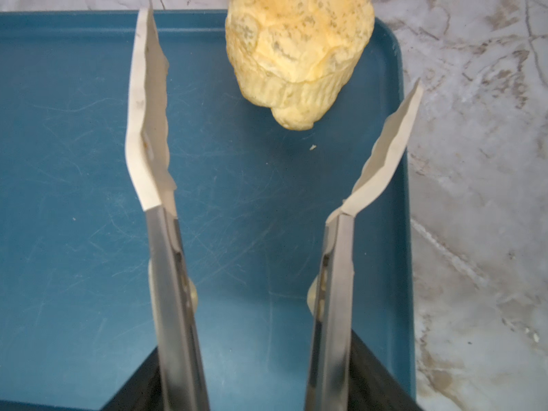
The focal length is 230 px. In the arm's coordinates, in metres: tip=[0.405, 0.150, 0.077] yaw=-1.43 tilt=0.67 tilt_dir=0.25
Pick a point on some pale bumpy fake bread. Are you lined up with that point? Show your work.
Pale bumpy fake bread: at (296, 43)
Spot straight below the gripper: (265, 305)
Gap right in the image ≈ 0.020 m
Gap up in the image ≈ 0.128 m
Image right, in the arm's axes = (cos(yaw), sin(yaw)) = (cos(-1.43), sin(-1.43)) = (0.140, -0.990)
Image up, in the arm's axes = (-sin(yaw), cos(yaw)) = (0.990, 0.140)
Move = gap right × image right + gap up × image up = 0.020 × (0.140, -0.990) + 0.128 × (0.990, 0.140) = (0.130, -0.002) m
New position = tip + move = (0.405, 0.150) + (0.130, -0.002) = (0.535, 0.148) m
Distance to move = √(0.130² + (-0.002)²) = 0.130 m
Lined up (within 0.02 m)? 0.130 ≥ 0.02, so no
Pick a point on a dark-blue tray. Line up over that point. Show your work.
Dark-blue tray: at (45, 326)
Spot straight below the gripper: (265, 305)
Gap right in the image ≈ -0.146 m
Gap up in the image ≈ -0.014 m
Image right, in the arm's axes = (cos(yaw), sin(yaw)) = (cos(-1.43), sin(-1.43)) = (0.140, -0.990)
Image up, in the arm's axes = (-sin(yaw), cos(yaw)) = (0.990, 0.140)
Move = gap right × image right + gap up × image up = -0.146 × (0.140, -0.990) + (-0.014) × (0.990, 0.140) = (-0.034, 0.143) m
New position = tip + move = (0.405, 0.150) + (-0.034, 0.143) = (0.371, 0.293) m
Distance to move = √((-0.034)² + 0.143²) = 0.147 m
Lined up before moving (within 0.02 m)? 0.147 ≥ 0.02, so no
